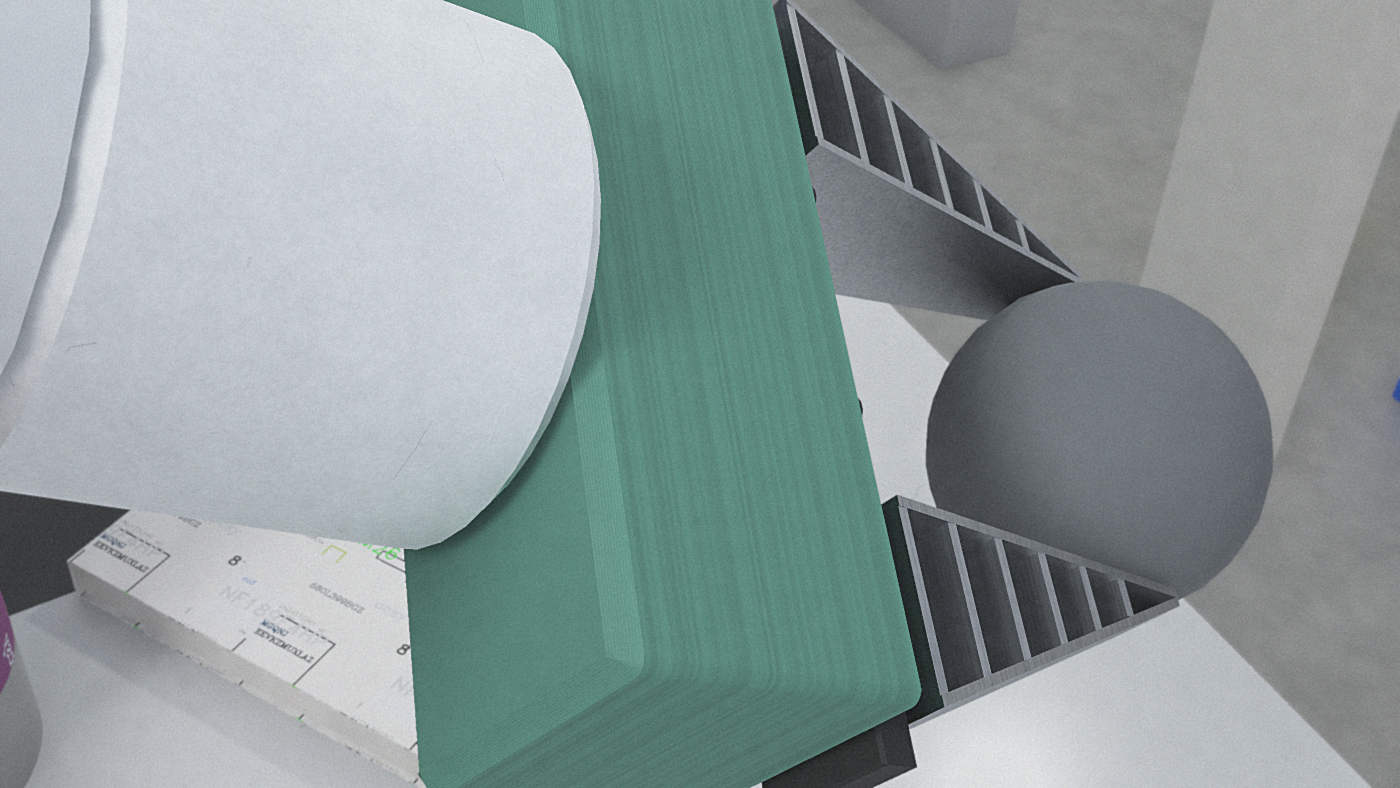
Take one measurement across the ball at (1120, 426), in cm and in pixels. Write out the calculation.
Actual span ≈ 5.4 cm
Endpoints: (950, 362), (1269, 483)
Apparent span = sqrt((1269 - 950)^2 + (483 - 362)^2) = 341 px
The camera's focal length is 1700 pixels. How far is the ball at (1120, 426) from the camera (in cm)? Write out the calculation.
Depth = focal length * actual span / apparent span = 1700 * 5.4 / 341 = 26.9 cm
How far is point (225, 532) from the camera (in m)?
0.579
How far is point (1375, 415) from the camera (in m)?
2.059
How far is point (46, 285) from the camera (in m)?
0.158
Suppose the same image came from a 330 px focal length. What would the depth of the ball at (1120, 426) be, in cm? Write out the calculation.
Depth = focal length * actual span / apparent span = 330 * 5.4 / 341 = 5.2 cm
